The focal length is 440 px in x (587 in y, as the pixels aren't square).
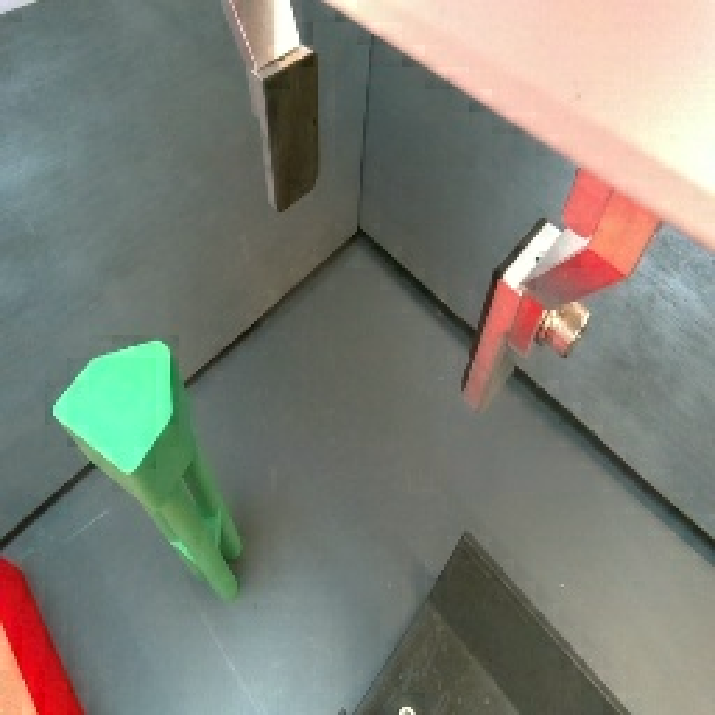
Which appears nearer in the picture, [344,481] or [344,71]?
[344,481]

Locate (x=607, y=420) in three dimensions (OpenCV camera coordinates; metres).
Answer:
(0.179, 0.031, 0.300)

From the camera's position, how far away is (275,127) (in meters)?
0.13

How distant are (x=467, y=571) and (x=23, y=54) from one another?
36.0 cm

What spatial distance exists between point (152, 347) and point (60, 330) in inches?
6.74

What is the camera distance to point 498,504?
29.3 cm

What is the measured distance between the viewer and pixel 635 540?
0.28 metres

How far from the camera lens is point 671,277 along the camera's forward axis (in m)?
0.28

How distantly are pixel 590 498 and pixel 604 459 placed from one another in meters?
0.03

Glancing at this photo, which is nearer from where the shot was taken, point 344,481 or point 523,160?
point 344,481

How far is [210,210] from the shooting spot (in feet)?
1.10

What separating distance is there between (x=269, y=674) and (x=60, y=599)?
13.6cm

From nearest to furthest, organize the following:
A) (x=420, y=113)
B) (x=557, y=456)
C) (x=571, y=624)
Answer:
1. (x=571, y=624)
2. (x=557, y=456)
3. (x=420, y=113)

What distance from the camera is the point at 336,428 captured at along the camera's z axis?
0.32 metres

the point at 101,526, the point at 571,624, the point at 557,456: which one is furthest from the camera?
the point at 557,456

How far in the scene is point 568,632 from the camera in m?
0.26

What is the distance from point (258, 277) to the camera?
1.177ft

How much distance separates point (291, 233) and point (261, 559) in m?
0.20

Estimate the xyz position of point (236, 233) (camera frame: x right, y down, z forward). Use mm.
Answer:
(-90, -76, 348)

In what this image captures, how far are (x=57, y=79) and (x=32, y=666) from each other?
10.36 inches

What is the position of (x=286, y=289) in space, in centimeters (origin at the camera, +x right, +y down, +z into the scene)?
(-5.3, -4.6, 37.2)

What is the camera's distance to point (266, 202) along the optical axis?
36.0cm

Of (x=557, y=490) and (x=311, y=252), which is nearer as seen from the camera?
(x=557, y=490)
